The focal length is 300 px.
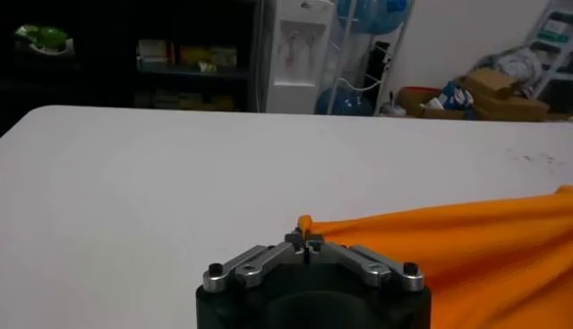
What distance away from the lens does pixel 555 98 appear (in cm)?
223.9

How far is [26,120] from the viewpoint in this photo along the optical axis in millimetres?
424

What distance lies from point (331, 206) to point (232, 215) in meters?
0.124

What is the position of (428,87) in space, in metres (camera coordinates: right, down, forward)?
(1.101, -0.633, 2.313)

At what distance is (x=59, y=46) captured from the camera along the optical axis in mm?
1339

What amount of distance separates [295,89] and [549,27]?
200.5cm

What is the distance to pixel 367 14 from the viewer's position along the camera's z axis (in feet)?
4.828

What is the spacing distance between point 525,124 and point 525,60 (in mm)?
1978

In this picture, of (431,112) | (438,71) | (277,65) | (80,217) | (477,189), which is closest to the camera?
(80,217)

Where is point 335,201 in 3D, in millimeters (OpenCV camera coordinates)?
(59, 44, 380)

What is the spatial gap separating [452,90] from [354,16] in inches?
41.17

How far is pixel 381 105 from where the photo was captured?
2.137 m

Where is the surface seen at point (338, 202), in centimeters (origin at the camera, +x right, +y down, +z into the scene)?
(6.4, 4.5, 37.9)

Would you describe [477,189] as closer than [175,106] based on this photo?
Yes

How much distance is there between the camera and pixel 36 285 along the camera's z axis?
9.48 inches

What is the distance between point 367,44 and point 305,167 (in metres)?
1.811

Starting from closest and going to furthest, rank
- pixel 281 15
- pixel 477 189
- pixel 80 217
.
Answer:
1. pixel 80 217
2. pixel 477 189
3. pixel 281 15

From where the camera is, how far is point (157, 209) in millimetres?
326

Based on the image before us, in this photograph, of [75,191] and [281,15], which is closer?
[75,191]

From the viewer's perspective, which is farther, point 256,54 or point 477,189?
point 256,54

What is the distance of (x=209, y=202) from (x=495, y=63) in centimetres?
262.4

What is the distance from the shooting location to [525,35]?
2212 millimetres

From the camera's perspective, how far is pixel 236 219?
0.330 m
